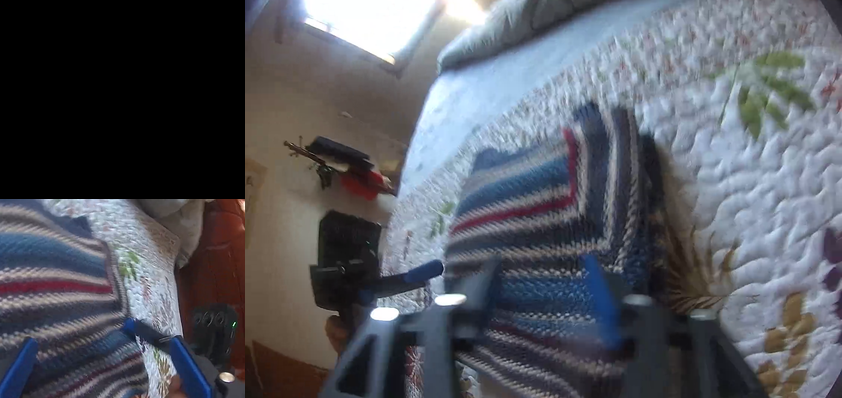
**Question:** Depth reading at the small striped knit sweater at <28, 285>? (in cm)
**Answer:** 12.9 cm.

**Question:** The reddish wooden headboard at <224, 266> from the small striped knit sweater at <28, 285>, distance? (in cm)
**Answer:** 107.9 cm.

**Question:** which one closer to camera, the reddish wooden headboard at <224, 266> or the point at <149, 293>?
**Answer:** The point at <149, 293>.

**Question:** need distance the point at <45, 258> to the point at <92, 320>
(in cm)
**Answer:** 8.1 cm.

